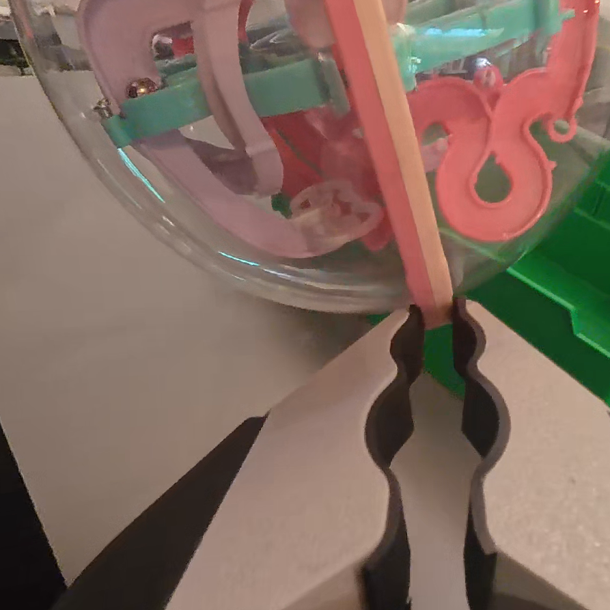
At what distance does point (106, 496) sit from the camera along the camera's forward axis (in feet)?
0.86

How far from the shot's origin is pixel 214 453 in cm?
9.0

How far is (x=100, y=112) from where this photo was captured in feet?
0.40

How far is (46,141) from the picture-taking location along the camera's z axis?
591mm

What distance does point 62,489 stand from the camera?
0.27 meters
